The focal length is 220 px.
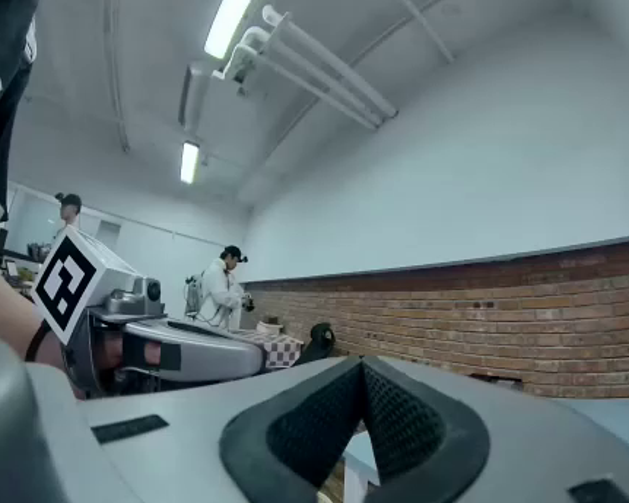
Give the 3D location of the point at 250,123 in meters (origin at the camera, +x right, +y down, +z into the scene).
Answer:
(-0.698, -1.299, 2.090)

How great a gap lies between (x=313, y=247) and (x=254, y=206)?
315.9 centimetres

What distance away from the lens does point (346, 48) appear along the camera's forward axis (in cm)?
153.5

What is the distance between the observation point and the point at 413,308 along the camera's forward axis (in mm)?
1267

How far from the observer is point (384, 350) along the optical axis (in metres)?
1.377

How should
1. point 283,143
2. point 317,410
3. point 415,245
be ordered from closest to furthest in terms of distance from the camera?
1. point 317,410
2. point 415,245
3. point 283,143

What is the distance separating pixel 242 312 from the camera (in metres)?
4.407

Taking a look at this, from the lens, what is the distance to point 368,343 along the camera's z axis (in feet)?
4.984

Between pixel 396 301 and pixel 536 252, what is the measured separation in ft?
2.977

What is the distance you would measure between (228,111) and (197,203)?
2.967 metres

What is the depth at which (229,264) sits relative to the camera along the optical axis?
2.226 meters

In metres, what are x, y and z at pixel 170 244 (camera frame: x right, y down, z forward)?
(-2.817, -0.130, 4.071)

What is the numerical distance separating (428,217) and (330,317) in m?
1.256

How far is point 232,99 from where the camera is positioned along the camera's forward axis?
5.942ft

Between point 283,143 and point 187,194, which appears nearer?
point 283,143

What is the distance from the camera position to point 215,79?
1.592 metres

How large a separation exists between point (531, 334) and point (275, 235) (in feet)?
10.260

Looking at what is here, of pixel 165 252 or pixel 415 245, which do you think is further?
pixel 165 252

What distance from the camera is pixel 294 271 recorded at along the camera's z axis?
2.497 m

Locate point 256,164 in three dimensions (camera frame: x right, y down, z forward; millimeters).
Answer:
(-1002, -1440, 3561)

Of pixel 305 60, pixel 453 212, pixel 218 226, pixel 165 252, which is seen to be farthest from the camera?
pixel 218 226

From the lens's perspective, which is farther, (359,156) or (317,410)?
(359,156)

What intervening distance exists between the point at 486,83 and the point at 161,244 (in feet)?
16.839
